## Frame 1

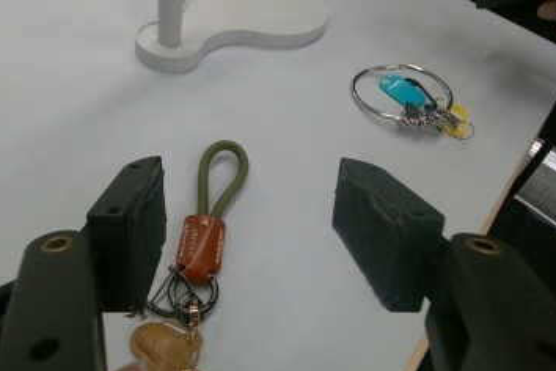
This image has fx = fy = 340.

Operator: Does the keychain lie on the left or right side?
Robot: Left
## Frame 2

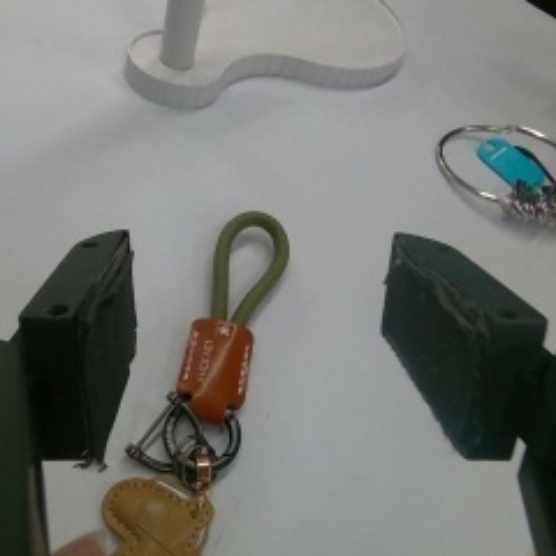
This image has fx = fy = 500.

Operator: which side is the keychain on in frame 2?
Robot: Right
